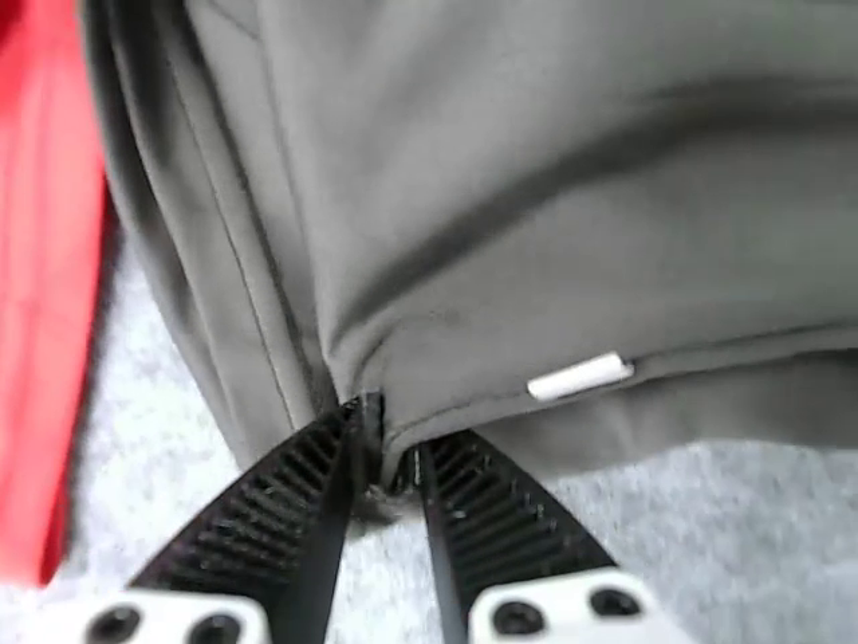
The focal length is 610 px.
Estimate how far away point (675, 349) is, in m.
0.14
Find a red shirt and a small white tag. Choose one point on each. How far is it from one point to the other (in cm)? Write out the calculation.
Red shirt: at (40, 269), depth ≈ 13.1 cm
Small white tag: at (579, 379), depth ≈ 13.4 cm
Offset in the image plane ≈ 11.9 cm
Depth offset = 13.4 - 13.1 = 0.3 cm
Total distance = √(offset in the image plane² + depth offset²) = √(11.9² + 0.3²) = 11.9 cm
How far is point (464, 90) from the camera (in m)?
0.13
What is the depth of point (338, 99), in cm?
13.6
